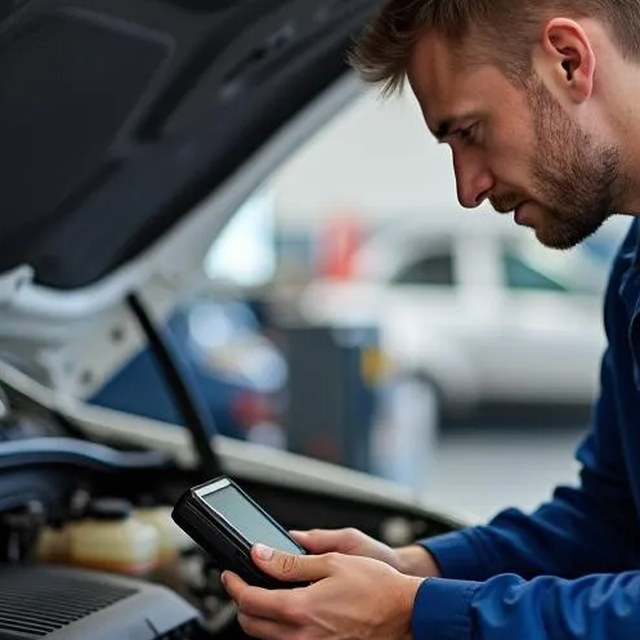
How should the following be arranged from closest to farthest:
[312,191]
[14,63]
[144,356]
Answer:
[14,63], [144,356], [312,191]

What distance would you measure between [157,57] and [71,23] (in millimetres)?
203

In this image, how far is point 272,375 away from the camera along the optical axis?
6.85 meters

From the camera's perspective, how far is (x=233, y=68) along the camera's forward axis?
6.98ft

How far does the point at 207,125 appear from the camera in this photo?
2.25 metres

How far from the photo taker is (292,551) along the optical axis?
1538mm

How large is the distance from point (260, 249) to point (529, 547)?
1102 cm

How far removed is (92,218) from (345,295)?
769 centimetres

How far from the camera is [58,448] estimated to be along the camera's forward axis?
7.44 feet

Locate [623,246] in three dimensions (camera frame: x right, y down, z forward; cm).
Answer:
(36, -9, 172)

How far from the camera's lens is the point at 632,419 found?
1.65 meters

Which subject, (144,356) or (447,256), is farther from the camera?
(447,256)

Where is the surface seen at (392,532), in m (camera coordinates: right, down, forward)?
(0.11, 0.33, 2.25)

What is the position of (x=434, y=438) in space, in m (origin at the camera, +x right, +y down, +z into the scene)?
(0.70, 0.73, 8.94)

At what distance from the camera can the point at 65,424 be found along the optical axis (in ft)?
8.53

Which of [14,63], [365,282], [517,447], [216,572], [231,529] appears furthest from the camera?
[365,282]

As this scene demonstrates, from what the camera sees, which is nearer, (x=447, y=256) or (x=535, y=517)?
(x=535, y=517)

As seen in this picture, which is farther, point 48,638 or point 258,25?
point 258,25

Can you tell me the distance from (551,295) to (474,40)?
7.95 meters

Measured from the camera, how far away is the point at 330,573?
142 cm

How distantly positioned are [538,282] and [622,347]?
776cm

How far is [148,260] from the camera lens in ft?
8.13

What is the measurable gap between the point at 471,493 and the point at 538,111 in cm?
555
